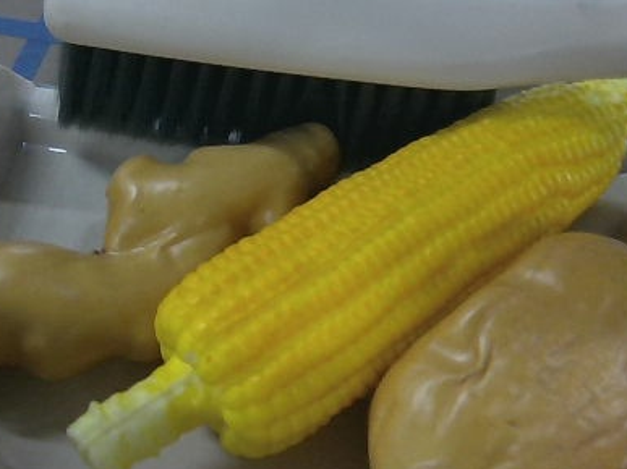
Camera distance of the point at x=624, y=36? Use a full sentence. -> In this image, the depth of the point at x=624, y=36 is roughly 20.7 centimeters.
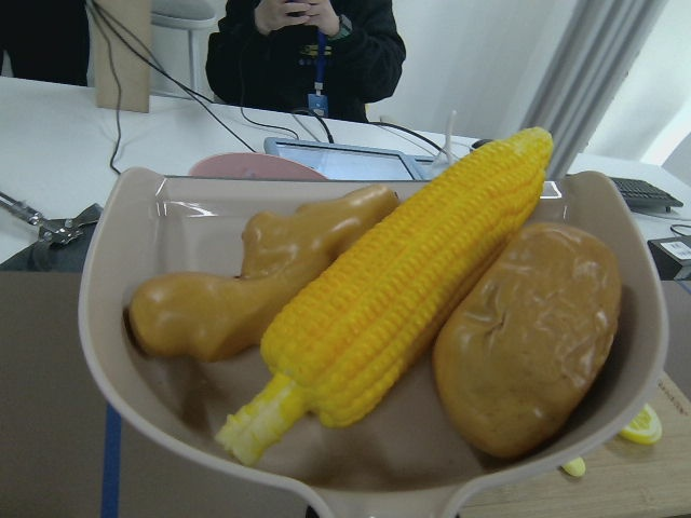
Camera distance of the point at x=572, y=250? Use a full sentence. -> In this image, the depth of the point at x=572, y=250 is roughly 16.7 centimeters.
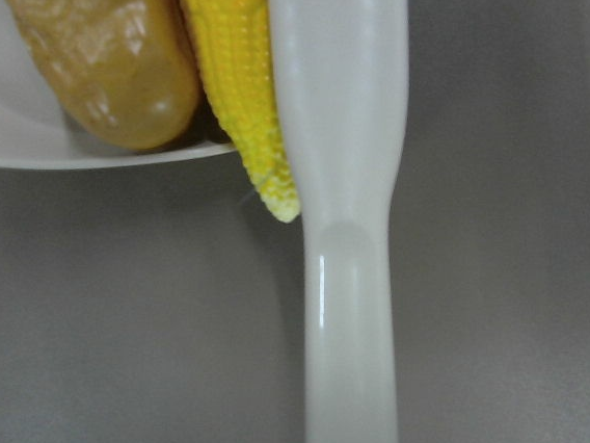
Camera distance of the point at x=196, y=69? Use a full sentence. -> In this image, the depth of the point at x=196, y=69 is roughly 16.3 centimeters.
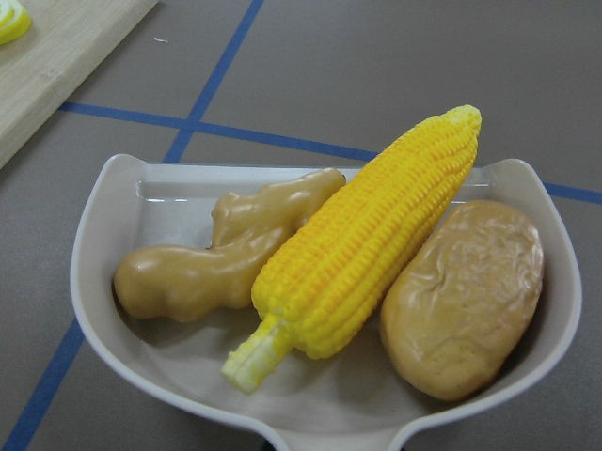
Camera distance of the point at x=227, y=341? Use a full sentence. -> In this image, the depth of the point at x=227, y=341 is roughly 20.8 centimeters.
